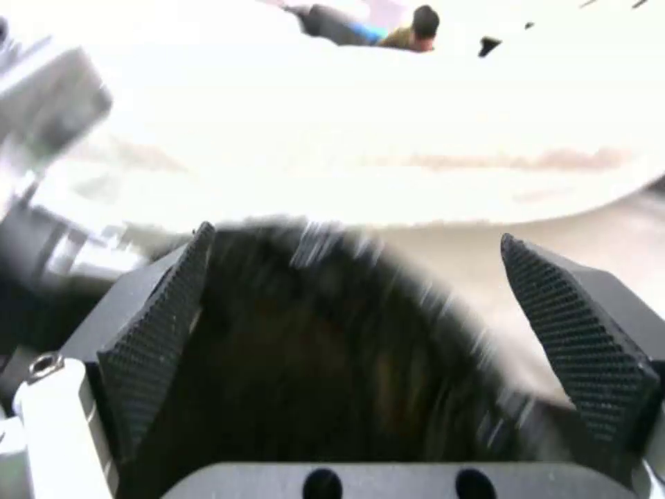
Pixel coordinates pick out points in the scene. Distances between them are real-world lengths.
pixel column 77, row 370–pixel column 533, row 224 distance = 36 centimetres
sensor-to-pixel column 149, row 391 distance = 8 centimetres
further back: pixel column 472, row 192 or pixel column 77, row 370 = pixel column 472, row 192
range delta pixel column 533, row 224 minus pixel column 143, row 280 = 24 centimetres
pixel column 479, row 152 observed depth = 30 centimetres
pixel column 127, row 288 camera depth = 9 centimetres
